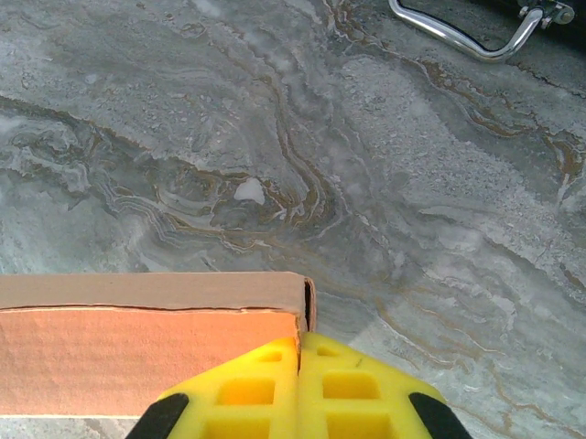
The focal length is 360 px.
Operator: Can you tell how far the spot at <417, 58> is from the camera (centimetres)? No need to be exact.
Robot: I'd say 25 centimetres.
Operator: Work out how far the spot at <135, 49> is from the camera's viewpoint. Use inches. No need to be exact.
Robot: The depth is 12 inches.
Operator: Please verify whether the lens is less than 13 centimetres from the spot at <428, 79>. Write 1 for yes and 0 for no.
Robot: 0
